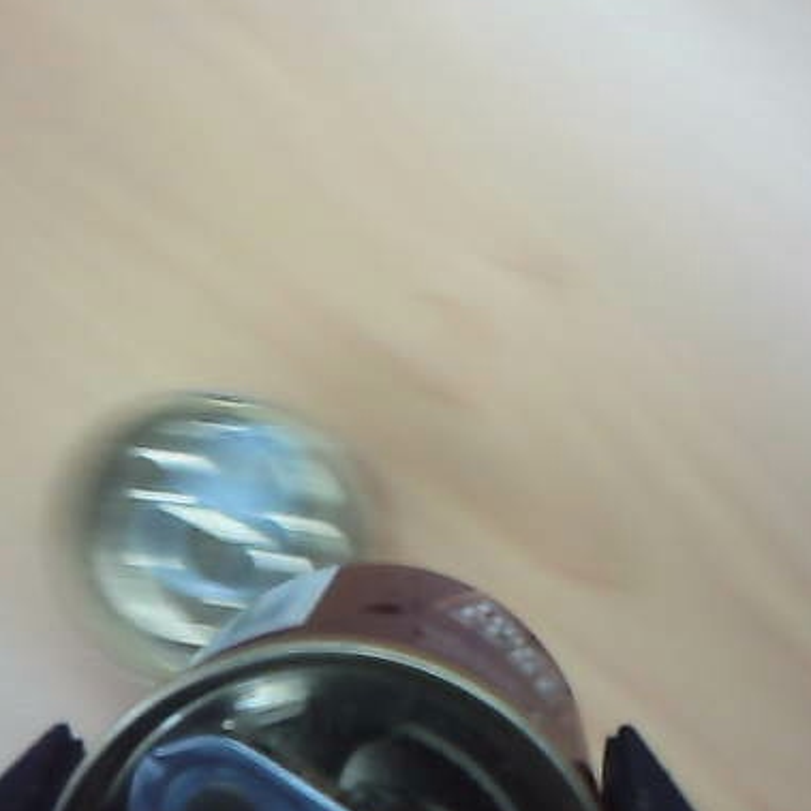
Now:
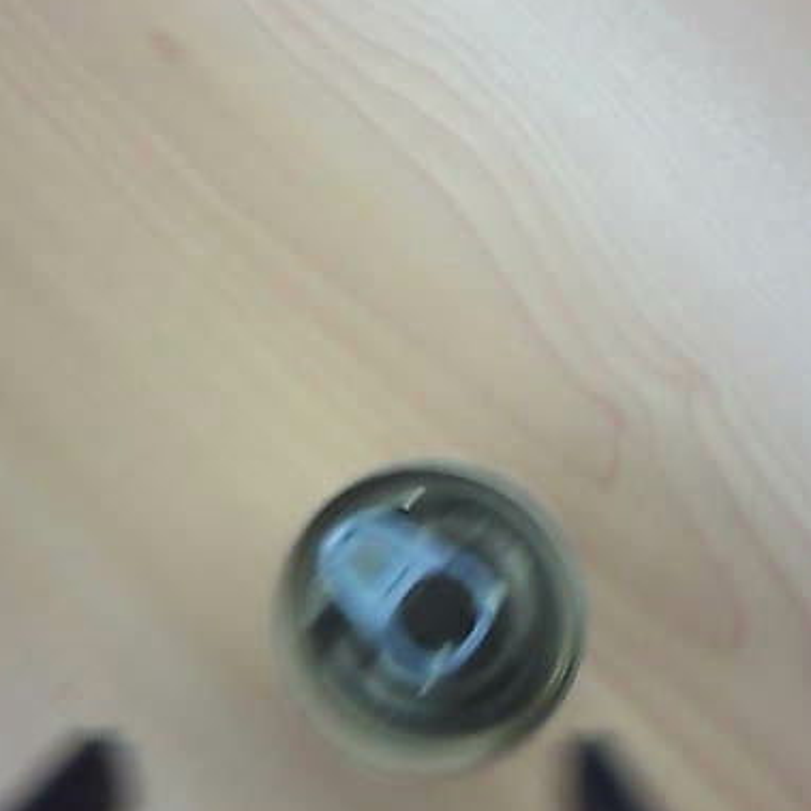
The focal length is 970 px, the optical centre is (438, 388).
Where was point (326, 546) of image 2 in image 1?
moved
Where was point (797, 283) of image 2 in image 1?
[669, 138]
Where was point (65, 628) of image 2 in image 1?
out of view
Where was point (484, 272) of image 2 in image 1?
[296, 158]
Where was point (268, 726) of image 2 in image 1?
[78, 699]
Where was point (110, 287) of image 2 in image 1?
out of view
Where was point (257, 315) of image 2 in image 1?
[35, 231]
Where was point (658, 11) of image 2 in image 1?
out of view
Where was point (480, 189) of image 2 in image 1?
[285, 58]
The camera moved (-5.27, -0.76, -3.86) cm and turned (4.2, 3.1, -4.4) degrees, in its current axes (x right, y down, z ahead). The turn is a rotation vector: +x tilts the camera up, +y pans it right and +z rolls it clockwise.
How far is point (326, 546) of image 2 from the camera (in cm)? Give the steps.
Same point in image 1: it moved, so can't triangulate
Estimated depth ≈ 18.6 cm
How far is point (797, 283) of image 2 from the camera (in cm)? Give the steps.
Same point in image 1: (669, 138)
Lens distortion: small
Without the rotation = (669, 138) rotated by (-4.2, -3.1, 4.4) degrees = (626, 231)
Parallax in x = 626 - 797 = -171 px
Pixels from centre = 626 - 438 = 188 px
Depth = (focal length · move right - pixels from centre · move ahead) / parallax = (970 · (-5.27) - 188 · (-3.86)) / (-171) = (-5111.9 - (-725.68)) / (-171) = -4386.22 / (-171) = 25.7 cm
